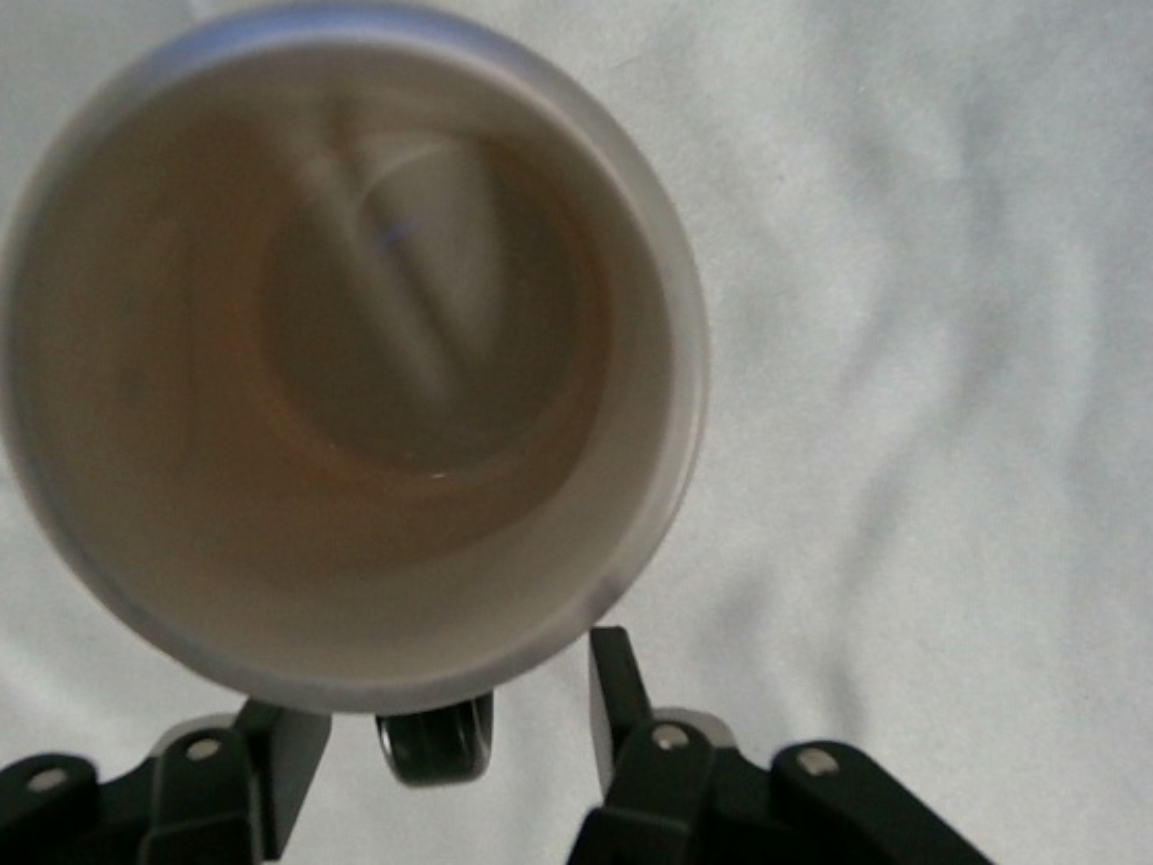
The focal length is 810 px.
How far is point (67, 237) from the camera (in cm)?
11.4
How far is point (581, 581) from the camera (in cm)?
11.7
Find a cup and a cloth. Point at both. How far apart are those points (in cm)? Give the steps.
Cup: pixel (347, 316), depth ~ 17.7 cm
Cloth: pixel (890, 81), depth ~ 17.6 cm
Difference across the image ~ 13.1 cm
Depth difference = 17.7 - 17.6 = 0.1 cm
Straight-line distance = sqrt(difference across the image**2 + depth difference**2) = sqrt(13.1**2 + 0.1**2) = 13.1 cm
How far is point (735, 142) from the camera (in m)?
0.178
